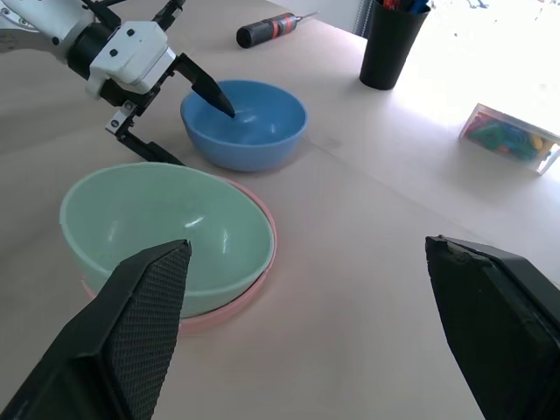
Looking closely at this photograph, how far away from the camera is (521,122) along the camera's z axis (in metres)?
0.410

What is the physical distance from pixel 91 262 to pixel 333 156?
299 millimetres

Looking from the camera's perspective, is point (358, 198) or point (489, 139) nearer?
point (358, 198)

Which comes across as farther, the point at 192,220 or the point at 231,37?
the point at 231,37

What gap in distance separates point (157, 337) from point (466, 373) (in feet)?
0.230

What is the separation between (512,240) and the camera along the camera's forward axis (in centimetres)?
34.8

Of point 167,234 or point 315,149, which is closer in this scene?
point 167,234

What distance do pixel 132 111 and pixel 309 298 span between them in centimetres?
22.2

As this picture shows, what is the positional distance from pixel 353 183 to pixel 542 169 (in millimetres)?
258

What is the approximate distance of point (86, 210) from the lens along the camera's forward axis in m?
0.229

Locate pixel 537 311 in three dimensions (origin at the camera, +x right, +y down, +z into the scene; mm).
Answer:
(47, 18, 61)

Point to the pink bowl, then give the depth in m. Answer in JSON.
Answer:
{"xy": [254, 293], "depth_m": 0.272}

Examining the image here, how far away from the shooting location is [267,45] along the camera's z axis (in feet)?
2.002

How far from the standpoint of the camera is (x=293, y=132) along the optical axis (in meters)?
0.380

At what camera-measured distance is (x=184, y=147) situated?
388 millimetres

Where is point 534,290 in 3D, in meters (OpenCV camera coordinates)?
(0.049, 0.015, 0.064)

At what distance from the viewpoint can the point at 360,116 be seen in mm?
480

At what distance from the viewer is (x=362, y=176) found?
39.1 cm
